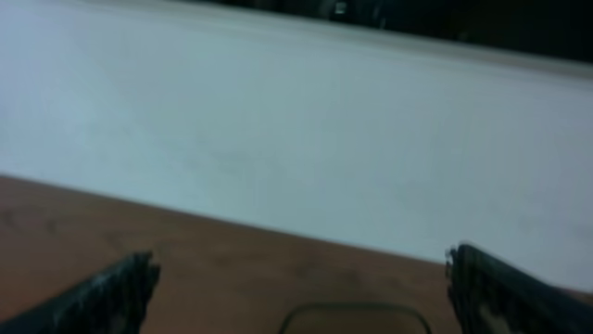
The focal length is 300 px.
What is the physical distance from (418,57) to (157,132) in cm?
44.5

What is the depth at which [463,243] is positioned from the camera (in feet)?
1.827

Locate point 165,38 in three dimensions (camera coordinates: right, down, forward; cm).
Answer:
(-20.0, -19.8, 46.6)

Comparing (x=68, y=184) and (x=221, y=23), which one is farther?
(x=68, y=184)

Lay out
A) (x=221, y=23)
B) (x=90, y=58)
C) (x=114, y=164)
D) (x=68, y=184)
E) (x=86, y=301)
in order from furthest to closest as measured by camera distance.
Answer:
(x=68, y=184) > (x=114, y=164) > (x=90, y=58) > (x=221, y=23) > (x=86, y=301)

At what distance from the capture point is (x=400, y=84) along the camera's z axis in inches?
17.66

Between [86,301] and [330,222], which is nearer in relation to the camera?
[86,301]

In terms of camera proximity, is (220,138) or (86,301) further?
(220,138)

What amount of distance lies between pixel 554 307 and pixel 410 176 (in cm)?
47.4

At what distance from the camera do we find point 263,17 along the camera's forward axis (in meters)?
0.456

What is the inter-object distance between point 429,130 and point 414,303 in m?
0.277

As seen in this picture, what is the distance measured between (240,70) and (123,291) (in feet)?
1.420

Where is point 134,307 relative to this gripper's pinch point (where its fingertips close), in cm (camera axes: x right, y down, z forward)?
(-4.5, 0.5, -1.0)

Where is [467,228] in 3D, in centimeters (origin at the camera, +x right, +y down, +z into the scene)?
(31.5, 11.4, 54.2)

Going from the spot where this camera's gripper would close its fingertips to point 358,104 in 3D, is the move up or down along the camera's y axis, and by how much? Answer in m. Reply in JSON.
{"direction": "up", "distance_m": 0.130}

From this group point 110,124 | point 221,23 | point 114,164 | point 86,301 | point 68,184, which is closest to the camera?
point 86,301

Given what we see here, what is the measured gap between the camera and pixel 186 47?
46.7cm

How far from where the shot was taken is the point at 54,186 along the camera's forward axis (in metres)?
0.623

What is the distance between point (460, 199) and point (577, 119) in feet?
0.649

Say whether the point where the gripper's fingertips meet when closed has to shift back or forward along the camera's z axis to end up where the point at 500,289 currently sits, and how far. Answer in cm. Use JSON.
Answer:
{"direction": "back", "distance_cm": 2.1}

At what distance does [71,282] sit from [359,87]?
51.9 centimetres

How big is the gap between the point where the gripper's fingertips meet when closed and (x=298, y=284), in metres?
0.422

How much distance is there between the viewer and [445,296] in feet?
1.634

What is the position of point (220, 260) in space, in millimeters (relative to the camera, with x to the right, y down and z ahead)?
(-124, 161, 513)

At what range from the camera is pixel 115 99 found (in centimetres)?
51.8

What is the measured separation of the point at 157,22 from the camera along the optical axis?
0.458 m

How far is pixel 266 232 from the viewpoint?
587 millimetres
